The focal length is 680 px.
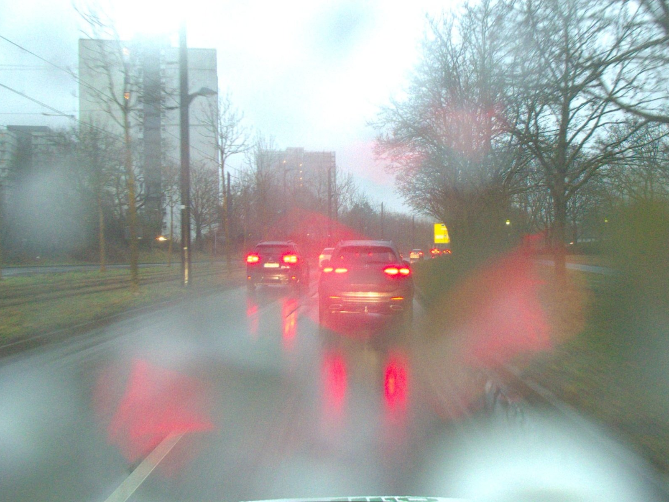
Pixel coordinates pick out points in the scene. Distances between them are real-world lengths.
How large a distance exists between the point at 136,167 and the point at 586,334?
12.5 meters

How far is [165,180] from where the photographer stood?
49.5 meters

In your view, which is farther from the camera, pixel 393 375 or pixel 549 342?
pixel 393 375

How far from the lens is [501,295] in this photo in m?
18.0

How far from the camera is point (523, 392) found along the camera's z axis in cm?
713

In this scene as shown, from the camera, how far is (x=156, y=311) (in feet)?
51.3

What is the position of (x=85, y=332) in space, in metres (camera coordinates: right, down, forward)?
(-4.32, 1.34, 11.79)

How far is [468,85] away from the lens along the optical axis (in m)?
12.7

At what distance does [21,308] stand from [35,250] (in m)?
49.8

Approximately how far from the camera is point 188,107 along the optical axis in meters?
22.0

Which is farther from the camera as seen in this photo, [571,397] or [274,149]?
[274,149]

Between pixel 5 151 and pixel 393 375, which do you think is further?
pixel 5 151

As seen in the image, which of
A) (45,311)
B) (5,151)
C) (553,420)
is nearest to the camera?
(553,420)

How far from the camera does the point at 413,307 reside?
40.1ft

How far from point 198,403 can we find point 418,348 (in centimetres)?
615

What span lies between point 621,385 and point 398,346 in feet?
19.4

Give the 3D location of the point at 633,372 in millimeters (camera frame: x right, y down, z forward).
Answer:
(3184, 1230, 7121)

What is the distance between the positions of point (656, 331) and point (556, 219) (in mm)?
10281

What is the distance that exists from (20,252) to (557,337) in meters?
58.1

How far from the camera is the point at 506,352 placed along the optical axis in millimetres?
8926

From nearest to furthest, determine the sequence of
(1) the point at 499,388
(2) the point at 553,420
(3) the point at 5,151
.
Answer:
(2) the point at 553,420
(1) the point at 499,388
(3) the point at 5,151

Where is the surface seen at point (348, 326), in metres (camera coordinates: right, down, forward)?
(0.25, 1.31, 12.28)

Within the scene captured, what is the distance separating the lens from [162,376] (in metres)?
8.00
